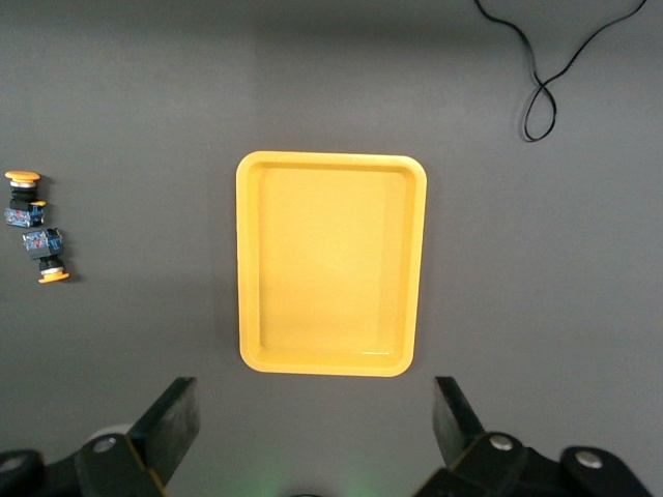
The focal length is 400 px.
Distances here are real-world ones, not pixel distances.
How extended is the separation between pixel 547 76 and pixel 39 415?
96.6cm

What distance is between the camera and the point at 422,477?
0.688 m

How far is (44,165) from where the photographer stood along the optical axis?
59.4 cm

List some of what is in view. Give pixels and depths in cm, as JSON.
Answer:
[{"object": "yellow tray", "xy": [332, 264], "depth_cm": 61.1}]

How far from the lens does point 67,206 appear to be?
607 mm

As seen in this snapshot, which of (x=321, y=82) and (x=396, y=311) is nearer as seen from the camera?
(x=321, y=82)

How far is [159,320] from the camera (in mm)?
640

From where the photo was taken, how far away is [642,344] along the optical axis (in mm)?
626

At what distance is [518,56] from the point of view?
1.783 ft

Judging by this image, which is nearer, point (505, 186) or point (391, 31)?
point (391, 31)

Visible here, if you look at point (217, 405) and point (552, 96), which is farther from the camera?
point (217, 405)

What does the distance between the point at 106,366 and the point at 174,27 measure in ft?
1.759

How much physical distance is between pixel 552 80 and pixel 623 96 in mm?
102

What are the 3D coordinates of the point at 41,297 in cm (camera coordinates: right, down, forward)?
(-47.0, 7.7, 63.8)

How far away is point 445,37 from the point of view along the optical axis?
0.542 m

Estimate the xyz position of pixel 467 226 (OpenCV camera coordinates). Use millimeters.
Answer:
(198, -35, 595)

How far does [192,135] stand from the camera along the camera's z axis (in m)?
0.578

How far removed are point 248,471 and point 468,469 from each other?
713 mm
